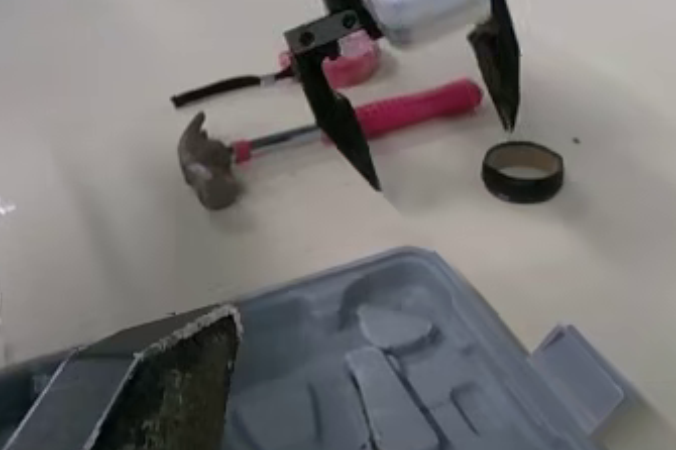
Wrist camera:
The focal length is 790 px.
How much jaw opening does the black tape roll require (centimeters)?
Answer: 3.9 centimetres
